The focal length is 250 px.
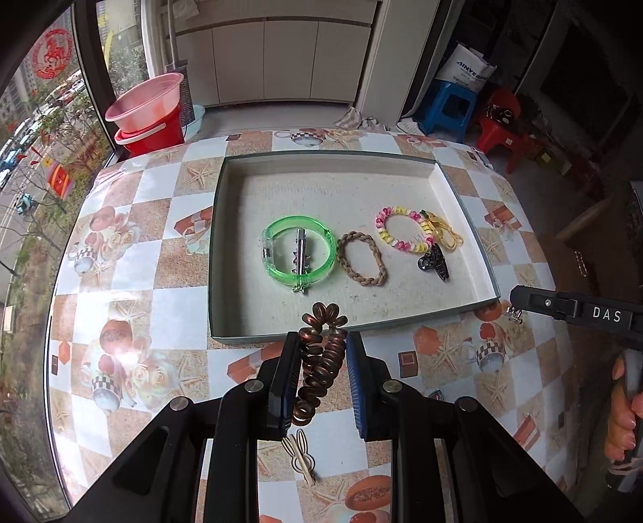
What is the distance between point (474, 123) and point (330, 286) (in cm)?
194.6

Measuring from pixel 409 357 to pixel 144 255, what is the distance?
306 millimetres

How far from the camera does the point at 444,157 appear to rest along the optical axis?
0.363 metres

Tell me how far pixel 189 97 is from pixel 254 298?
1439 mm

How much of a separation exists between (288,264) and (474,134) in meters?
1.966

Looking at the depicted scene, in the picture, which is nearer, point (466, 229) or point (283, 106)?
point (466, 229)

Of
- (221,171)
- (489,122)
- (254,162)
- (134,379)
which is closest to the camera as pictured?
(134,379)

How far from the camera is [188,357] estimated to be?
0.195 m

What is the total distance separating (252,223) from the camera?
25.8 centimetres

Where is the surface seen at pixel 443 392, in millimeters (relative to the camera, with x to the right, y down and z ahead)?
(120, 118, 209)

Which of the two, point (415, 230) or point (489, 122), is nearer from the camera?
point (415, 230)

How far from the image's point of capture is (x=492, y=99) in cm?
114.8

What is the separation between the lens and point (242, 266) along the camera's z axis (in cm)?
23.6

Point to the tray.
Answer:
[215,258]

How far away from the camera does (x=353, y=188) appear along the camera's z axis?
0.296 meters

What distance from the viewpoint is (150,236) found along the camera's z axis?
24.1 cm

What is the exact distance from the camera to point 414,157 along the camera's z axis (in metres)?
0.299

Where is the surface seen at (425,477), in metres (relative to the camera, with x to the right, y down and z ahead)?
(0.023, 0.046, 0.039)

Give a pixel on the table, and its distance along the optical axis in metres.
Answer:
(133, 290), 0.212 metres

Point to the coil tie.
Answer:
(320, 358)
